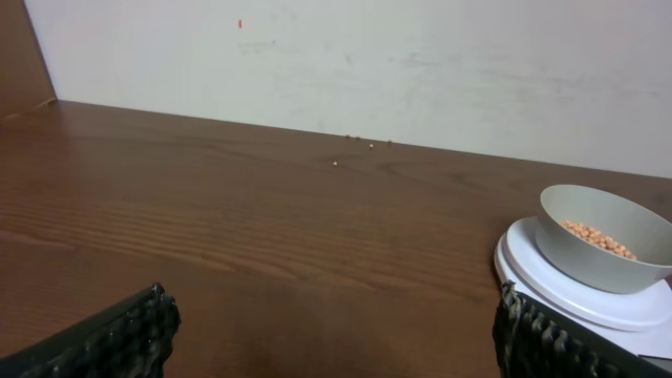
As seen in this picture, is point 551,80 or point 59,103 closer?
point 551,80

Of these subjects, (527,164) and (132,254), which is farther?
(527,164)

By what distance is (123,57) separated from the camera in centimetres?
57.2

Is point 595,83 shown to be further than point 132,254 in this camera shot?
Yes

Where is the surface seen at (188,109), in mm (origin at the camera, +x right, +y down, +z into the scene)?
(-271, -143, 613)

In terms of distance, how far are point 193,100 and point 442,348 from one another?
0.55 metres

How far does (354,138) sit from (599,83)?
40.4cm

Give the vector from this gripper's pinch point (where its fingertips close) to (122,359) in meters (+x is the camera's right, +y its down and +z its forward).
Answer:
(-0.048, 0.005, -0.019)

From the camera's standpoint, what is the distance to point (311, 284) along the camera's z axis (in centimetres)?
31.2

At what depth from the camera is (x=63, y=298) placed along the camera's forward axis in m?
0.27

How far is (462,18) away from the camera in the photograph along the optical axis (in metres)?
0.51

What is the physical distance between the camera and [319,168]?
497 mm

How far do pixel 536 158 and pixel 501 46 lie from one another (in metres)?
0.22

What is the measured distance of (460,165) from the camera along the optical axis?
55.6 centimetres

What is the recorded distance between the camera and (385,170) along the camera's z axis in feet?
1.69

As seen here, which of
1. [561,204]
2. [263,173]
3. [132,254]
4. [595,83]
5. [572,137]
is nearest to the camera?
[132,254]

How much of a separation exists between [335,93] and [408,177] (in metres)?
0.20

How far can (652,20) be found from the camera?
495mm

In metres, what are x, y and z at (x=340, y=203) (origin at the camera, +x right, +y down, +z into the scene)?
(0.003, 0.017, 0.428)

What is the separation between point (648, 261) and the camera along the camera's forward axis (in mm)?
311

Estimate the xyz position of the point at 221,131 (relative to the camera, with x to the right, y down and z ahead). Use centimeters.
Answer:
(-19.8, -9.7, 57.4)

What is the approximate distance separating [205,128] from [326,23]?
262 mm

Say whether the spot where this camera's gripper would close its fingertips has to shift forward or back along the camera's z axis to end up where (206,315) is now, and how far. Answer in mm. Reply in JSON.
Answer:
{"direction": "forward", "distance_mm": 177}

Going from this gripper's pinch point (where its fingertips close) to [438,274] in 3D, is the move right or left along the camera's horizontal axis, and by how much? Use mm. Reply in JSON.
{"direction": "right", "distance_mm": 100}

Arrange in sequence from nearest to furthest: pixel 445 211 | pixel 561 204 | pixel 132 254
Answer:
pixel 132 254 → pixel 561 204 → pixel 445 211

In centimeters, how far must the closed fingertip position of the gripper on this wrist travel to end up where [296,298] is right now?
21.2

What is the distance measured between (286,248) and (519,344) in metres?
0.28
